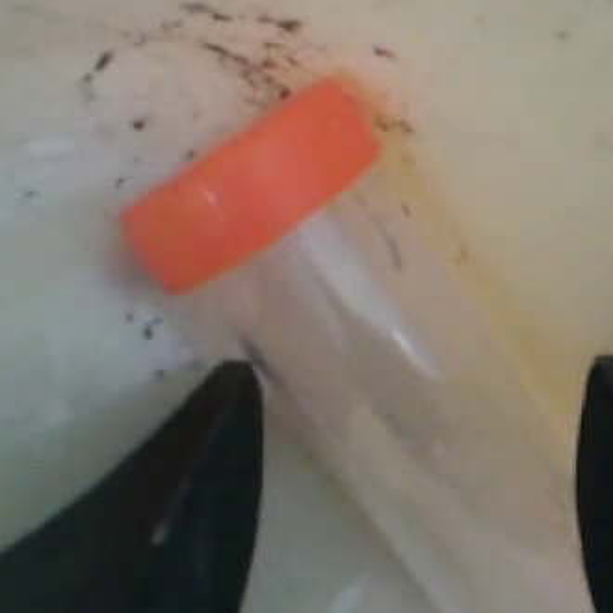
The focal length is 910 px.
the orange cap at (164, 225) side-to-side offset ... 29 mm left
